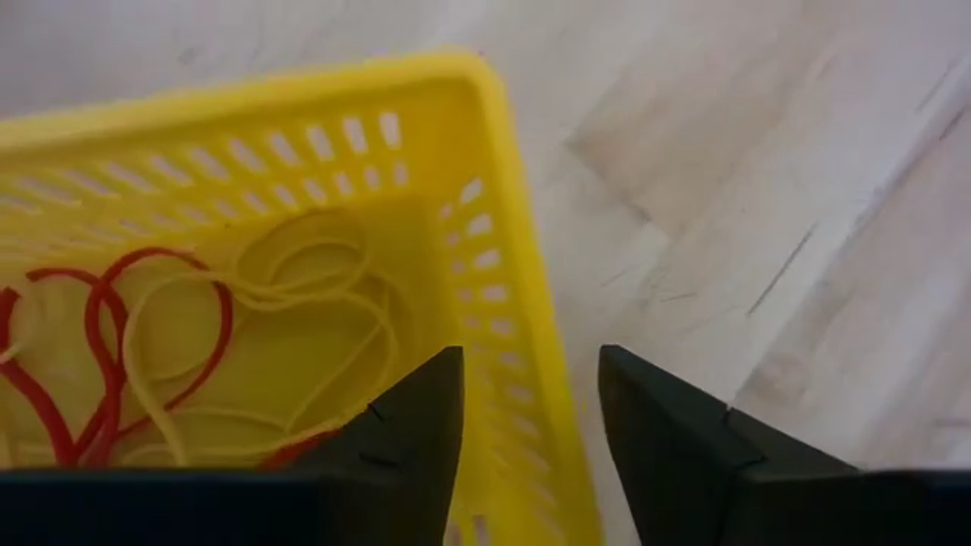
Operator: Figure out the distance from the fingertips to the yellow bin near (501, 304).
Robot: 1.6 centimetres
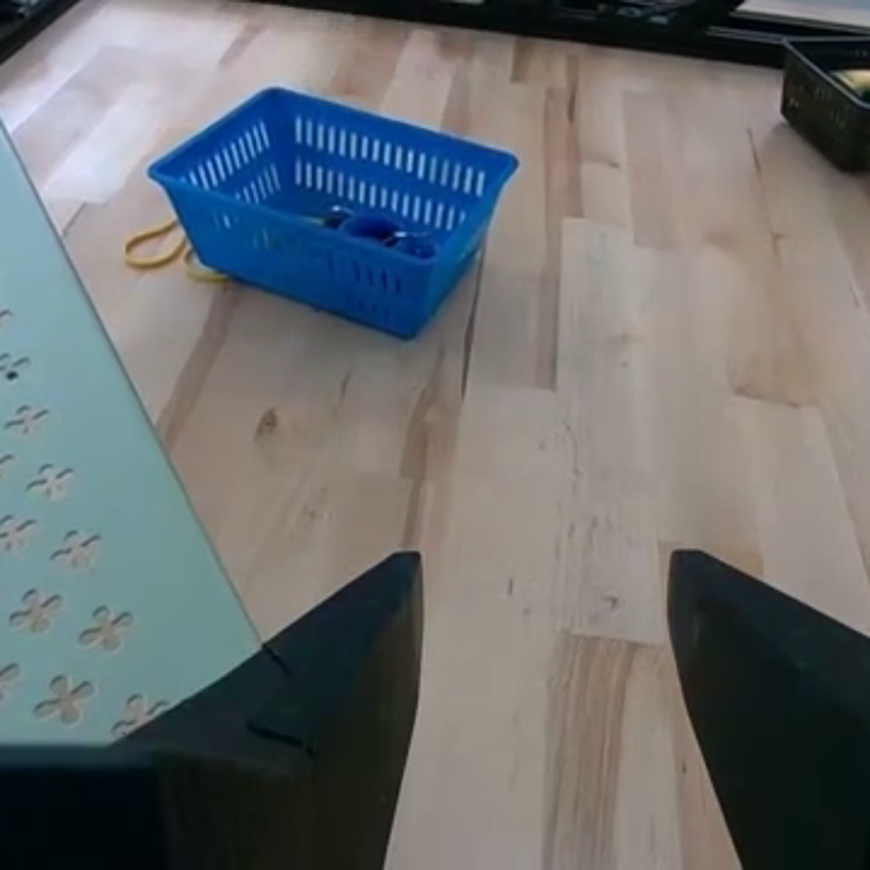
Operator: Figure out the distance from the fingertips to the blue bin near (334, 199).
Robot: 38.8 centimetres
